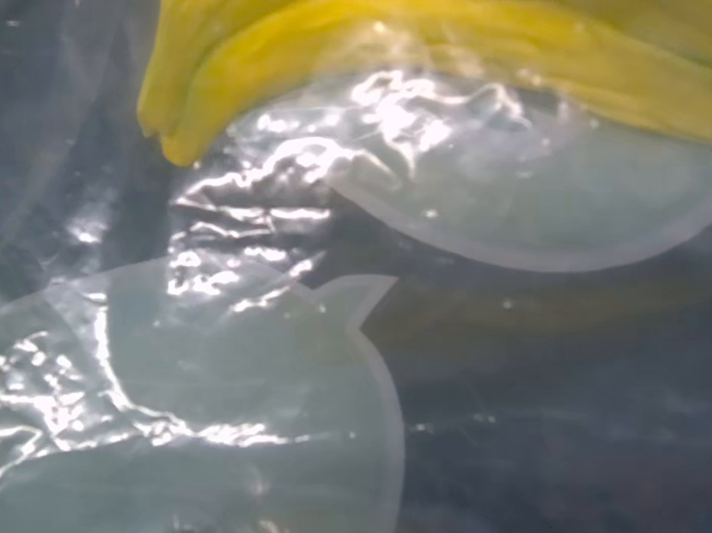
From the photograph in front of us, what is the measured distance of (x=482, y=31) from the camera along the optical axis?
3.41 inches

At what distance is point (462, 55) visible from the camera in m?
0.088

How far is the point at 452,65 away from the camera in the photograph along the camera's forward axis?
0.089m

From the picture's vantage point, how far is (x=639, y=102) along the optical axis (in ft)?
0.291

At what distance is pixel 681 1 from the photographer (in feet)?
0.283
